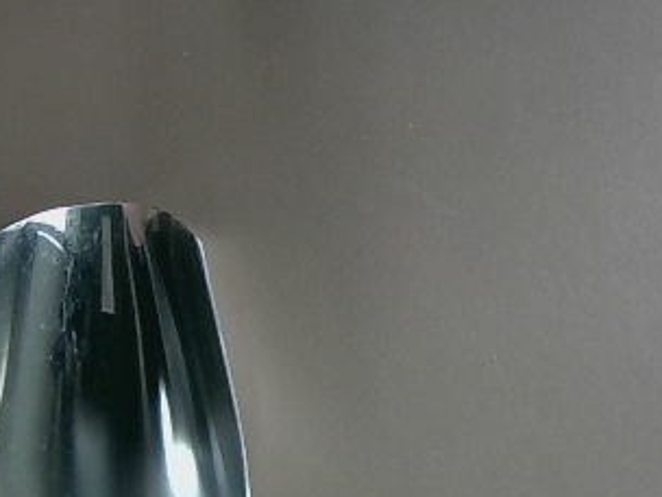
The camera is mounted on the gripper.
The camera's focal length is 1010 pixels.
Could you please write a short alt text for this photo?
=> A shiny, curved metal object reaches into view in front of a plain grey-brown surface.
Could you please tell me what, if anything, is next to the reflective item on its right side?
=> Only the bare grey-brown surface is visible to the right of it, with no other object beside it.
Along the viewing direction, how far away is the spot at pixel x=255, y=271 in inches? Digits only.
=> 13.7
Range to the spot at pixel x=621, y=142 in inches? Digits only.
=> 13.5
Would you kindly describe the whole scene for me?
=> The view is mostly a plain, smooth grey-brown surface with soft shading. At the lower left, a shiny, reflective metal piece with a rounded end extends in from the edge of the frame. Nothing else distinct can be seen.
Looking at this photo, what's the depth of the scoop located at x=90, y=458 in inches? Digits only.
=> 12.9
